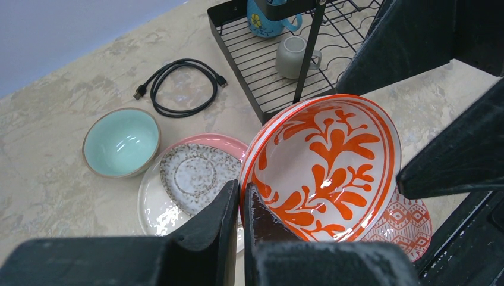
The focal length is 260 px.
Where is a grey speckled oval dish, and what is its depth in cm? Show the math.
Position in the image: (198, 167)
Endpoints: (169, 195), (218, 149)
Size in pixels = √((218 − 169)² + (195 − 149)²) = 67 px
Actual size ≈ 10.5 cm
Depth = focal length × actual size ÷ size in pixels = 260 × 10.5 ÷ 67 = 40.7 cm
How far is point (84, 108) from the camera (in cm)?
49.6
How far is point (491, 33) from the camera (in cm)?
13.6
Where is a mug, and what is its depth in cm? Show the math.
Position in the image: (267, 29)
Endpoints: (246, 15), (296, 30)
Size in pixels = √((296 − 246)² + (30 − 15)²) = 52 px
Actual size ≈ 10.4 cm
Depth = focal length × actual size ÷ size in pixels = 260 × 10.4 ÷ 52 = 52.0 cm
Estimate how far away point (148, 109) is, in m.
0.491
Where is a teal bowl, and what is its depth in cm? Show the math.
Position in the image: (121, 143)
Endpoints: (121, 109), (121, 177)
Size in pixels = 177 − 109 = 68 px
Actual size ≈ 11.1 cm
Depth = focal length × actual size ÷ size in pixels = 260 × 11.1 ÷ 68 = 42.4 cm
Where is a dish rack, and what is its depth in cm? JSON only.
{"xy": [338, 21], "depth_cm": 55.3}
